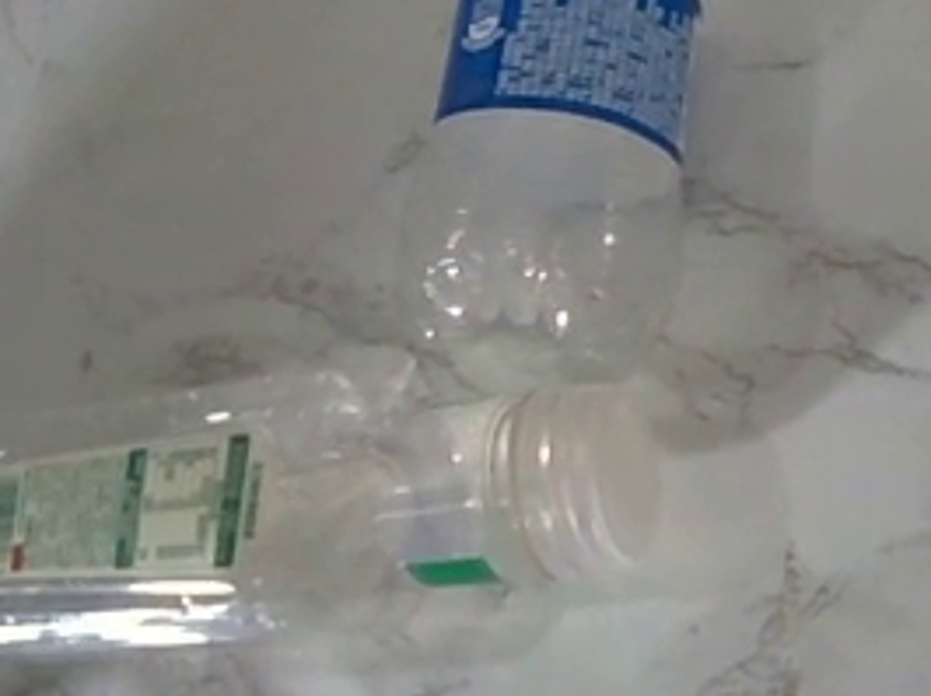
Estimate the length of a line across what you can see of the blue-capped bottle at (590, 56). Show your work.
Physical size ≈ 5.3 cm
Endpoints: (450, 41), (687, 67)
Size in the image = sqrt((687 - 450)^2 + (67 - 41)^2) = 238 px
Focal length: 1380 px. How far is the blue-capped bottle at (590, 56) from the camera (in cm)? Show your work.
Distance = focal length * physical size / size in the image = 1380 * 5.3 / 238 = 30.7 cm
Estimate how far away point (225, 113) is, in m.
0.404
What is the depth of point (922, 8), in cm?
32.2
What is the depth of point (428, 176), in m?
0.307
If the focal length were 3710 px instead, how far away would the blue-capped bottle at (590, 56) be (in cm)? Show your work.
Distance = focal length * physical size / size in the image = 3710 * 5.3 / 238 = 82.6 cm
